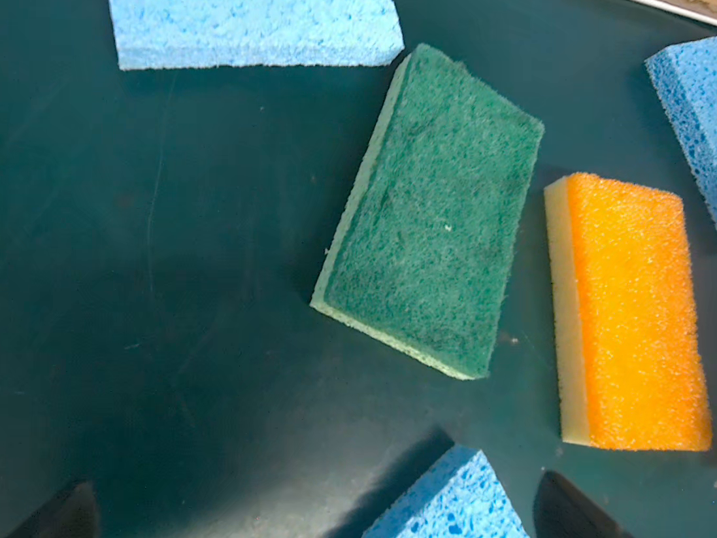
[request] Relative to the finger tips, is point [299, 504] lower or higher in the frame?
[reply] lower
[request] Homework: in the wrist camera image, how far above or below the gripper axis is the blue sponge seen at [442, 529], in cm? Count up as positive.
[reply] -6.8
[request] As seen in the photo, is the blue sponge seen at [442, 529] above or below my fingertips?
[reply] below
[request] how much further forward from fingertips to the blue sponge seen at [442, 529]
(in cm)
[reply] 2.8
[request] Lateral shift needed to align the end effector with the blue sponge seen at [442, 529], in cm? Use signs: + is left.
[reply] -4.3
